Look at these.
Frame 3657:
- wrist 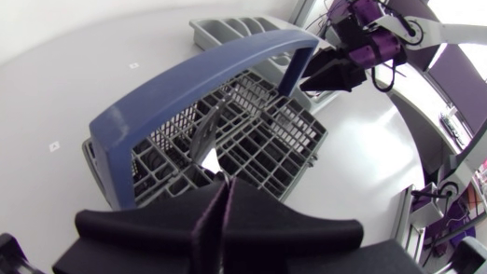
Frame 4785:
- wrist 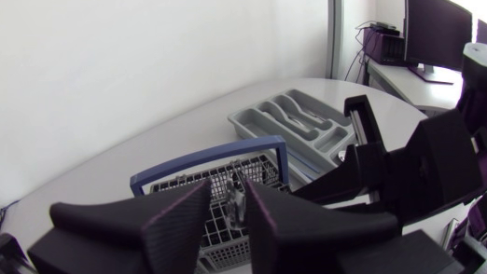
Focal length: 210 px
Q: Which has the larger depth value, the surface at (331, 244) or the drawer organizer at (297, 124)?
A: the drawer organizer at (297, 124)
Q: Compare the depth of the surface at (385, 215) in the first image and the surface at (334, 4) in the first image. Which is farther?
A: the surface at (334, 4) in the first image
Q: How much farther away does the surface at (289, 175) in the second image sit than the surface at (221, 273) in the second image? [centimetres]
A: 16.8 cm
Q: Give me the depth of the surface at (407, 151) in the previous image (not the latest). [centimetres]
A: 52.3 cm
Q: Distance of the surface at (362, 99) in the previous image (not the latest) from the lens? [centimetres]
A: 60.4 cm
